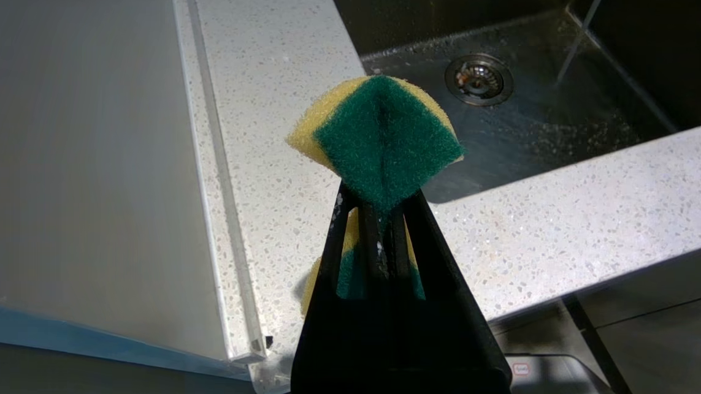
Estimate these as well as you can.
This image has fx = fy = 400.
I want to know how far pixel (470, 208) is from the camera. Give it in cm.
around 33.8cm
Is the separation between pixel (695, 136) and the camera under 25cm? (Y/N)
N
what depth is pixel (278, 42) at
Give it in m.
around 0.437m
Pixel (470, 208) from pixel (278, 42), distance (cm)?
around 27.4cm
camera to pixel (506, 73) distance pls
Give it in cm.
around 70.6cm
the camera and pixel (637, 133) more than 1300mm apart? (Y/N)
N
